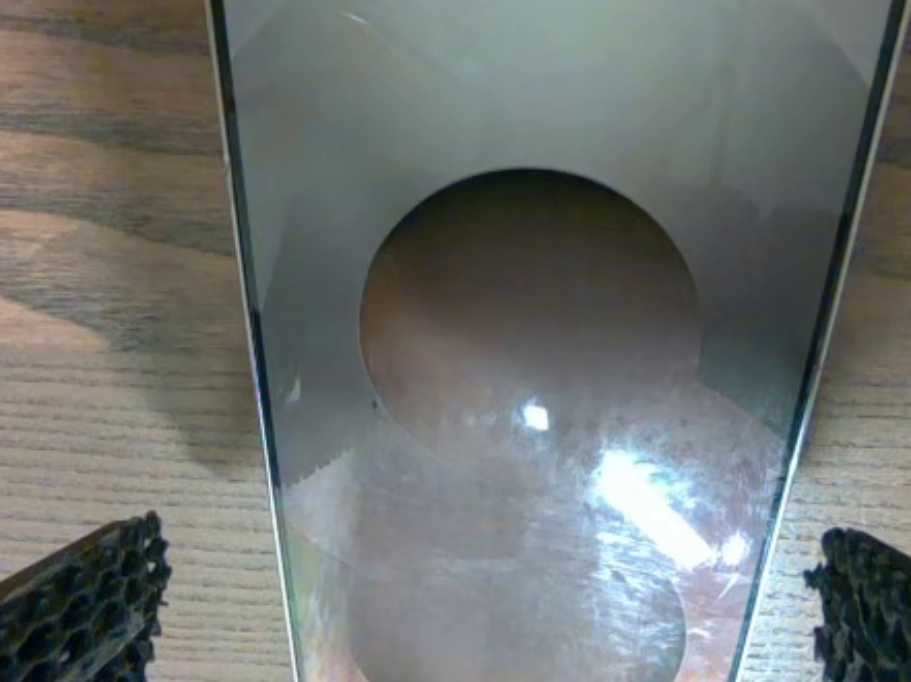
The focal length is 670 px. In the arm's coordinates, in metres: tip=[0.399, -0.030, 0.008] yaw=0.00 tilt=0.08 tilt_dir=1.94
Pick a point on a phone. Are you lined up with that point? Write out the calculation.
Phone: at (552, 139)
Where the gripper would land: (500, 519)
Gap right in the image ~ 0.006 m
Gap up in the image ~ 0.057 m
Image right, in the arm's axes = (cos(yaw), sin(yaw)) = (cos(0.00), sin(0.00)) = (1.000, 0.000)
Image up, in the arm's axes = (-sin(yaw), cos(yaw)) = (0.000, 1.000)
Move = gap right * image right + gap up * image up = 0.006 * (1.000, 0.000) + 0.057 * (0.000, 1.000) = (0.006, 0.057) m
Goal = tip + move = (0.399, -0.030) + (0.006, 0.057) = (0.405, 0.027) m
Distance to move = sqrt(0.006**2 + 0.057**2) = 0.057 m
Lined up (within 0.02 m)? 0.057 >= 0.02, so no
